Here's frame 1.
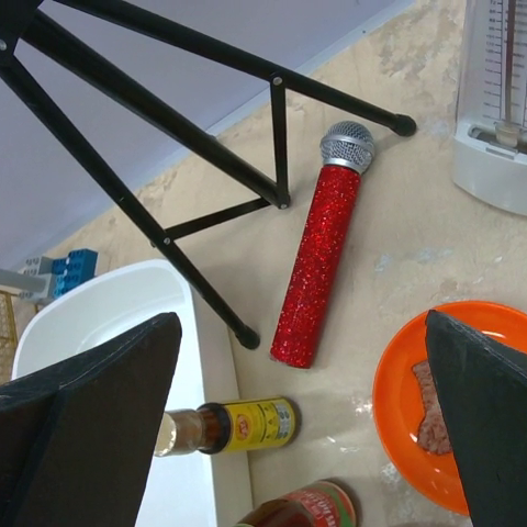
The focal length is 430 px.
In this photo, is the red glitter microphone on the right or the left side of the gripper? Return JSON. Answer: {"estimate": "right"}
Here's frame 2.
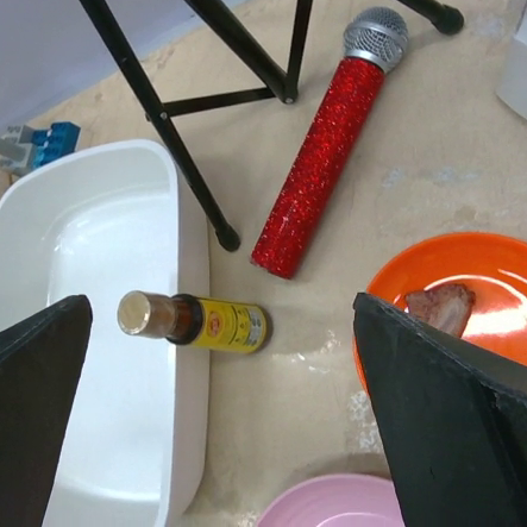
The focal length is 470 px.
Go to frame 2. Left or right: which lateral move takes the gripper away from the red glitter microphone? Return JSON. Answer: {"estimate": "left"}
